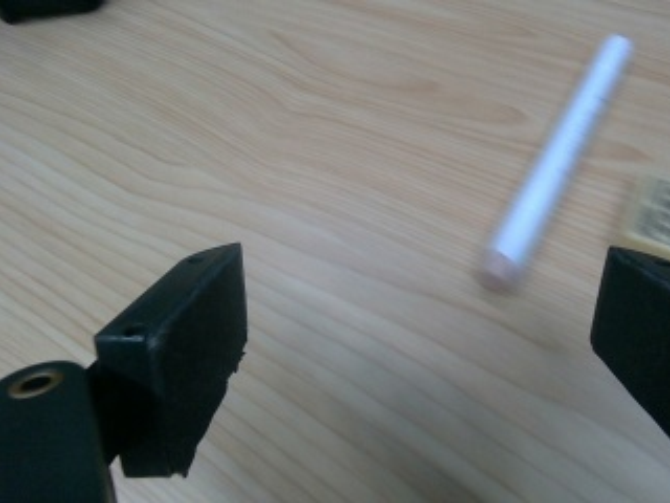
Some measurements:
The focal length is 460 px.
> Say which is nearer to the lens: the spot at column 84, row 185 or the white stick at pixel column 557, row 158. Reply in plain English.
It looks like the white stick at pixel column 557, row 158 is nearer.
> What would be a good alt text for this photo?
A robot gripper's black fingers reach over a light wood-grain table with a blurry white rod and part of a beige block on it.
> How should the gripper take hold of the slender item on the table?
Pinch it across its narrow sides, near the middle.
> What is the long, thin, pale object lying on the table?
It is a slim white stick, possibly a pen or pencil, though it is too blurred to be sure.
